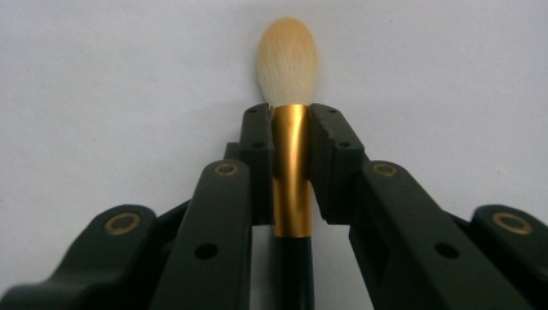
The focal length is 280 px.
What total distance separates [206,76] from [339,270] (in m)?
0.09

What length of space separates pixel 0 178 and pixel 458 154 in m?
0.17

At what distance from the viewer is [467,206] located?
11.0cm

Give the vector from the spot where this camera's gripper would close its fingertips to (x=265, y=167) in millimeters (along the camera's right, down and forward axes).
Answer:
(-7, 8, -28)

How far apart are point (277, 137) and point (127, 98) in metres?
0.06

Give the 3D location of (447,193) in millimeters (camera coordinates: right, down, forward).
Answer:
(69, 15, 111)

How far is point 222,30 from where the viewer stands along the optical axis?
4.61 inches

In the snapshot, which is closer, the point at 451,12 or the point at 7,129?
the point at 7,129

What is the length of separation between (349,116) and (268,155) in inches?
1.97

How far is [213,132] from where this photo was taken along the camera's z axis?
0.358 feet

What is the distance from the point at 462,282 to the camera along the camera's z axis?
0.152 feet

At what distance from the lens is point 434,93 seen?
118 millimetres

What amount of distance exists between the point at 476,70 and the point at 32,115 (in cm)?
18.2

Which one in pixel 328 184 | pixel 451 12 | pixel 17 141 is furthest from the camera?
pixel 451 12

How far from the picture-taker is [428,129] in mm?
115

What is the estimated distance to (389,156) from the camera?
0.367ft

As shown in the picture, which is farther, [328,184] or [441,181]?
[441,181]

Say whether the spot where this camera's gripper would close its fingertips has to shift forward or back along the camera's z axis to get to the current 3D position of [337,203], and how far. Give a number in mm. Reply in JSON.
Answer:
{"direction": "back", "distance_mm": 24}

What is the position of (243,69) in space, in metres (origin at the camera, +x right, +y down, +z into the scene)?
(-0.012, -0.035, 0.115)

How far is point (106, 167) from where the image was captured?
104mm

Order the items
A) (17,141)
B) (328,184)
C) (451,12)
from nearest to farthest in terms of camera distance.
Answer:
(328,184), (17,141), (451,12)

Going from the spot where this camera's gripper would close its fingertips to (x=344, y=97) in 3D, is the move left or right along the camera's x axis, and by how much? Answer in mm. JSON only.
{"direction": "right", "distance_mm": 24}

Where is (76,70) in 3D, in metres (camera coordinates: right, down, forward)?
(-0.078, -0.034, 0.110)

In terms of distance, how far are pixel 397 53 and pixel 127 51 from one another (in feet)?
0.37

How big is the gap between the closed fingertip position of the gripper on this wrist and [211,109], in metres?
0.03

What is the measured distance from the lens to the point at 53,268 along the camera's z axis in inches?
3.80

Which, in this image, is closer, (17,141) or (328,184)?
(328,184)
